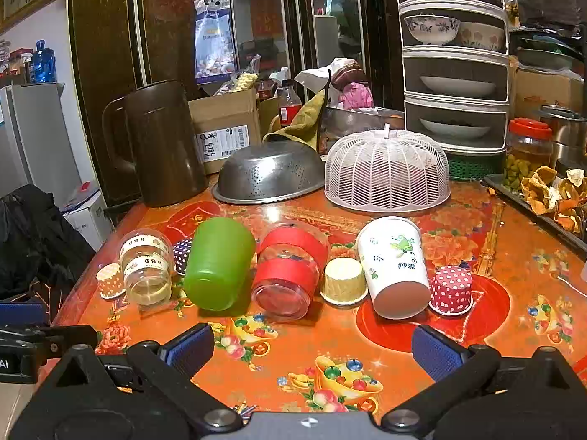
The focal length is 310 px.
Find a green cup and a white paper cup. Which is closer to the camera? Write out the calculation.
Green cup: pixel (217, 264), depth: about 29.2 cm
White paper cup: pixel (395, 262), depth: about 26.3 cm
Depths: 26.3 < 29.2
Closer: white paper cup
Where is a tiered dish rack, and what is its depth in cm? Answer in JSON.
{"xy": [454, 70], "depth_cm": 48.7}
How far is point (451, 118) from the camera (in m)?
0.556
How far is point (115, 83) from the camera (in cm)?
92.6
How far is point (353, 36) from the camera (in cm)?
106.7
